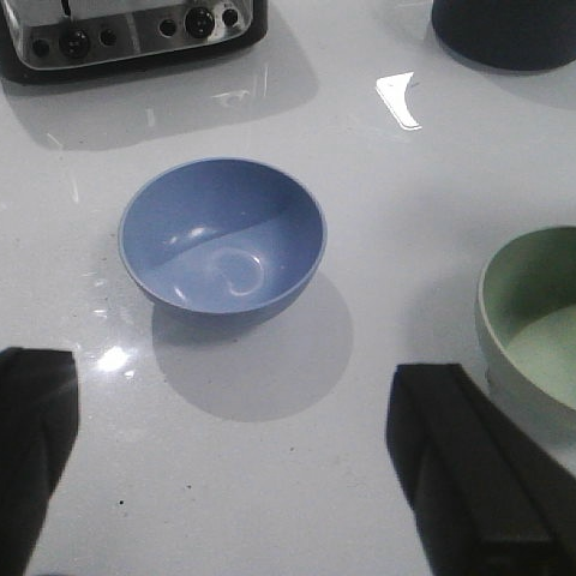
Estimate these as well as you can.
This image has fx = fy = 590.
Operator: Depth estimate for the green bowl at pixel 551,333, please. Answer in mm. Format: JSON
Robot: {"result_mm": 382}
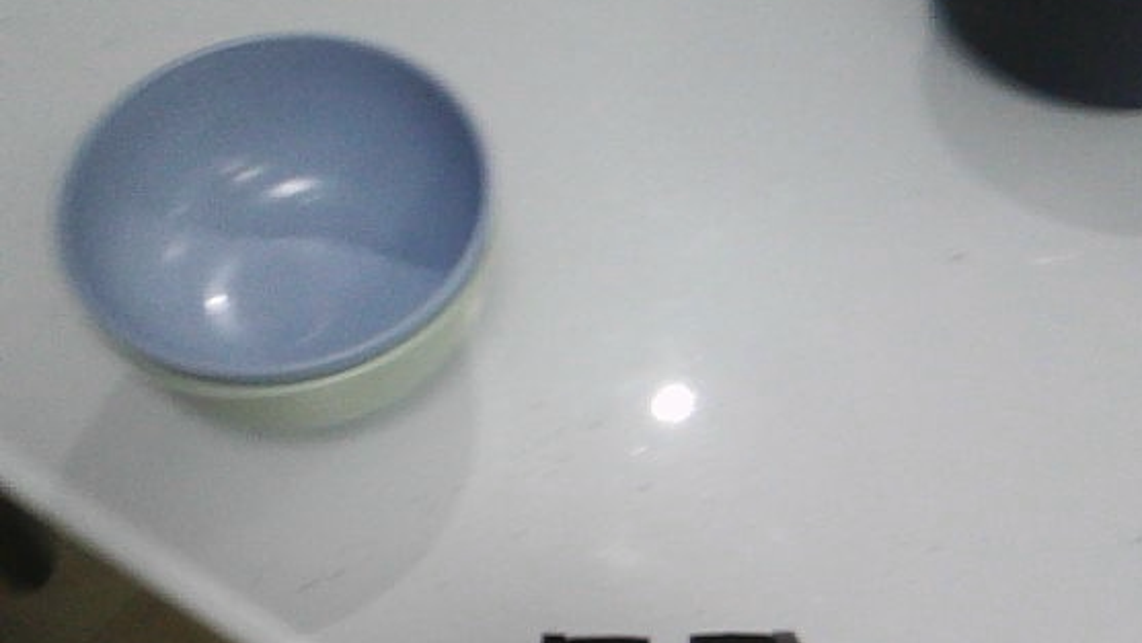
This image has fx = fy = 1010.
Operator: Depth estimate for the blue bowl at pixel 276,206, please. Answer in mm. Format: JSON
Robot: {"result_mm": 382}
